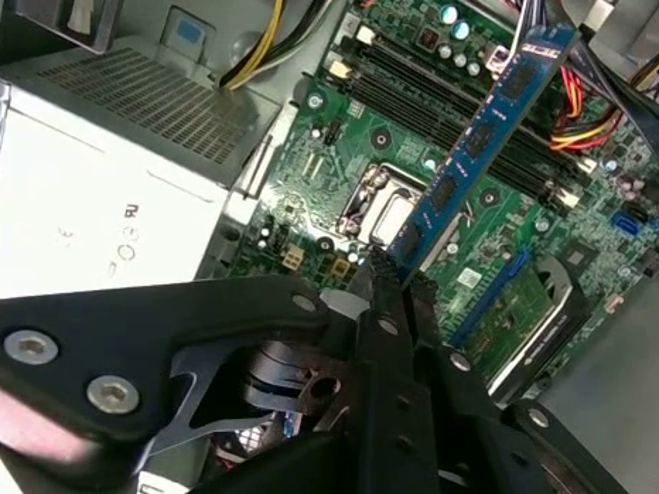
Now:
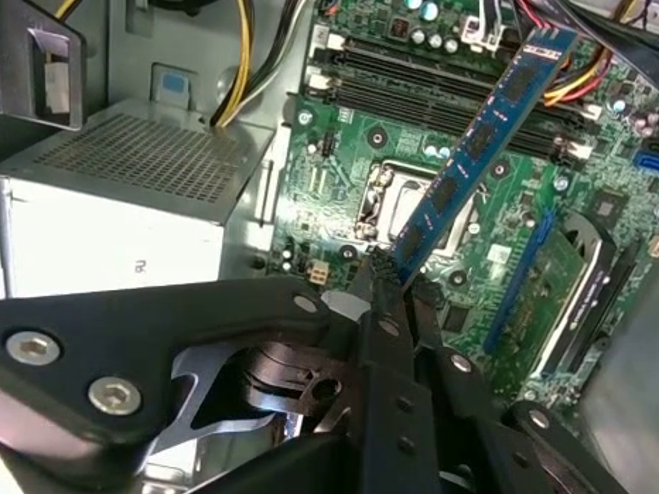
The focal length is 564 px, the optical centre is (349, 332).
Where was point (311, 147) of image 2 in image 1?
[315, 132]
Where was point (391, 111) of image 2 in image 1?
[401, 116]
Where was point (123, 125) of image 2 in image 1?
[132, 60]
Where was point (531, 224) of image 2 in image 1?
[506, 256]
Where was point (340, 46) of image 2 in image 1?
[369, 39]
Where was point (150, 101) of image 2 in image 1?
[160, 43]
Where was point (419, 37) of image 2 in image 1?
[445, 52]
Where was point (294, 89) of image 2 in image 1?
[311, 71]
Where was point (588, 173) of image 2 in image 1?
[569, 221]
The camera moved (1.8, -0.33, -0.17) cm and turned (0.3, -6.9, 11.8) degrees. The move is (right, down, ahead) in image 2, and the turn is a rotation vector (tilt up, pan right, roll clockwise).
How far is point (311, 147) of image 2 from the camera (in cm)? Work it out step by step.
In image 1: (315, 132)
Lens distortion: small
Corrected for the turn = (315, 132) rotated by (-0.3, 6.9, -11.8) degrees = (343, 140)
Disparity in x = 343 - 311 = 32 px
Pixels from centre = 343 - 349 = -6 px
Depth = (focal length × move right - pixels from centre × move ahead) / disparity = (564 × 1.8 - (-6) × (-0.17)) / 32 = (1015.2 - 1.02) / 32 = 1014.18 / 32 = 31.7 cm
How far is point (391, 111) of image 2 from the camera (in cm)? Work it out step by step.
In image 1: (401, 116)
Lens distortion: small
Corrected for the turn = (401, 116) rotated by (-0.3, 6.9, -11.8) degrees = (424, 103)
Disparity in x = 424 - 391 = 33 px
Pixels from centre = 424 - 349 = 75 px
Depth = (focal length × move right - pixels from centre × move ahead) / disparity = (564 × 1.8 - 75 × (-0.17)) / 33 = (1015.2 - (-12.75)) / 33 = 1027.95 / 33 = 31.2 cm
